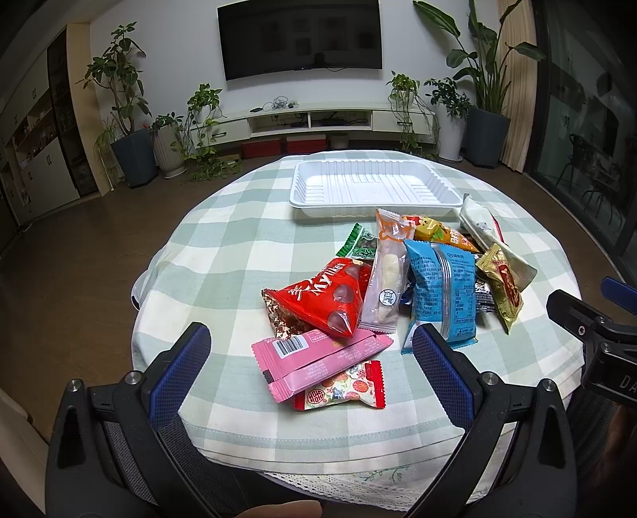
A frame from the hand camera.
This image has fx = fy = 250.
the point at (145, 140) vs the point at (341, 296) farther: the point at (145, 140)
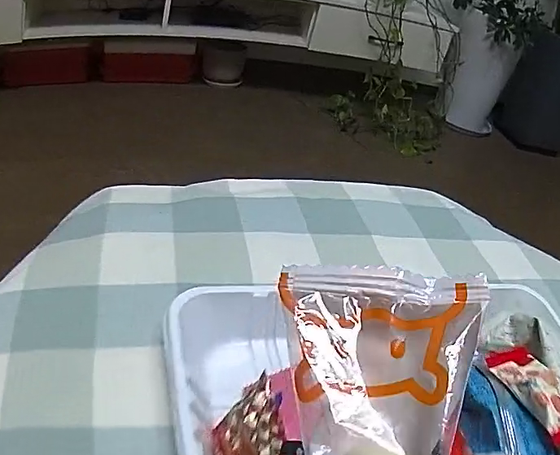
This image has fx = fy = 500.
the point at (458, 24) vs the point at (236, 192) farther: the point at (458, 24)
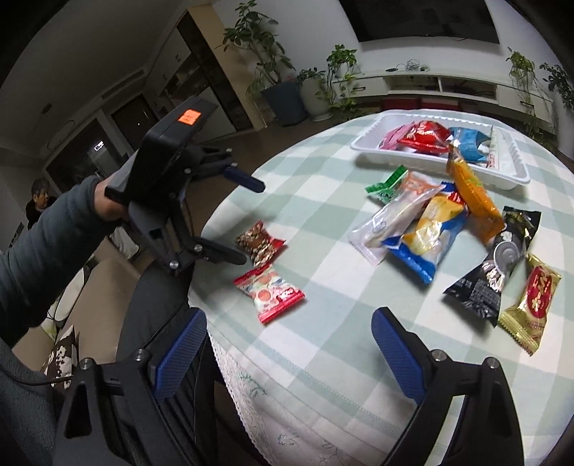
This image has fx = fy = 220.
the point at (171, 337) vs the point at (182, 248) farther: the point at (182, 248)
